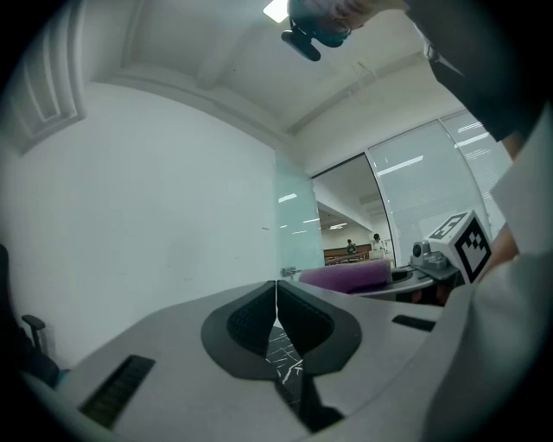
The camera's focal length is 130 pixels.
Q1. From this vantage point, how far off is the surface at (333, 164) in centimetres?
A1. Roughly 177.1 centimetres.

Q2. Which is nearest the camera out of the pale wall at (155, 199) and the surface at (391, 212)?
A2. The pale wall at (155, 199).

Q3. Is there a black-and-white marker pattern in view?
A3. Yes, there is one on a white cube at the right.

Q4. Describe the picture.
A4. A fisheye view from a gripper shows its dark jaws in front of a grey surface, with a white wall, glass partitions, a purple rolled-looking object and a white cube with black-and-white markers in the room.

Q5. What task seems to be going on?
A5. Unclear; perhaps setting up a hand-held gripper

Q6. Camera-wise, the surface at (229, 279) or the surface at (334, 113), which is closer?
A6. The surface at (229, 279).

